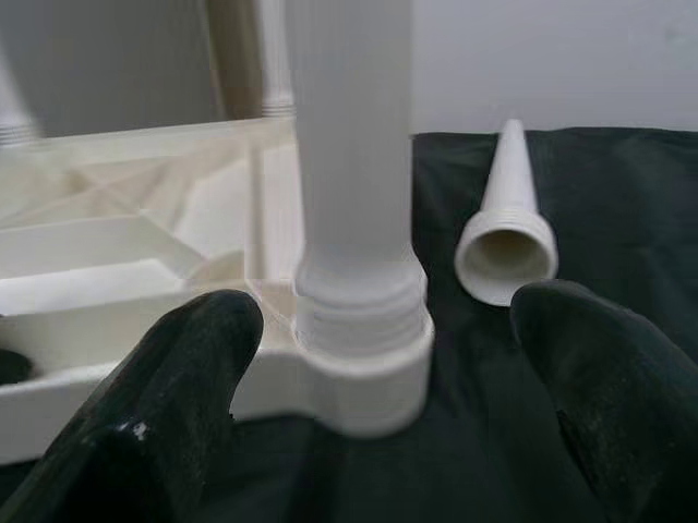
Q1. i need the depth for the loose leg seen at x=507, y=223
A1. 17.4cm

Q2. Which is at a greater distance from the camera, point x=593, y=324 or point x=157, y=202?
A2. Point x=157, y=202

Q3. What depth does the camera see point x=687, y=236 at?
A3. 24.6cm

